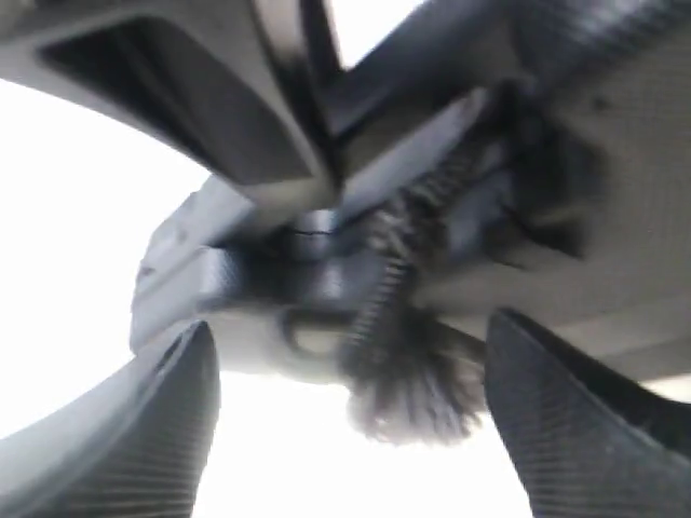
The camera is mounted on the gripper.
The distance between the camera and pixel <37, 376> comes out to 16.2 inches.
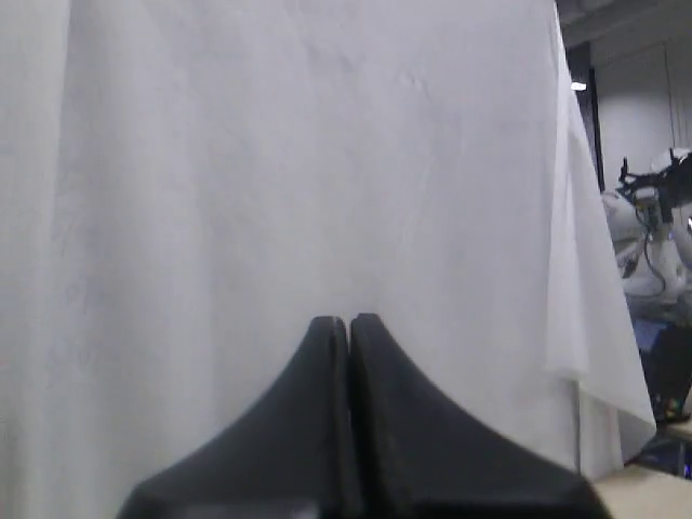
The distance between the camera and pixel <646, 249> comes out to 64.0 inches.
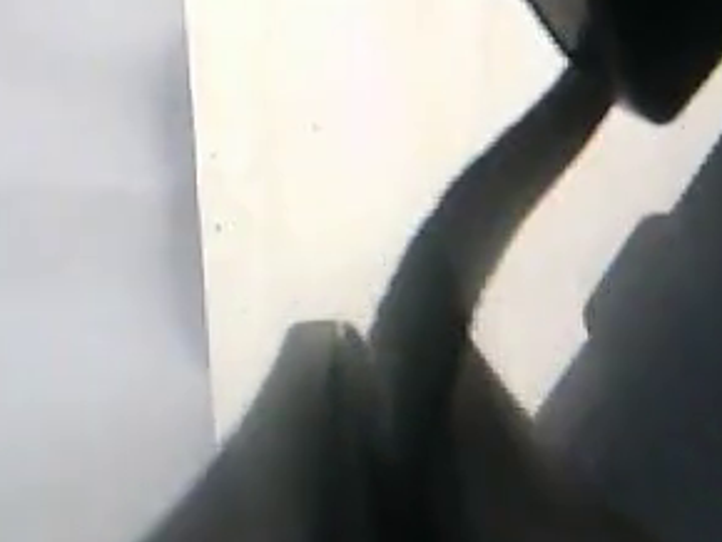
The distance between the camera and pixel <446, 535> comes out to 3.0 inches.
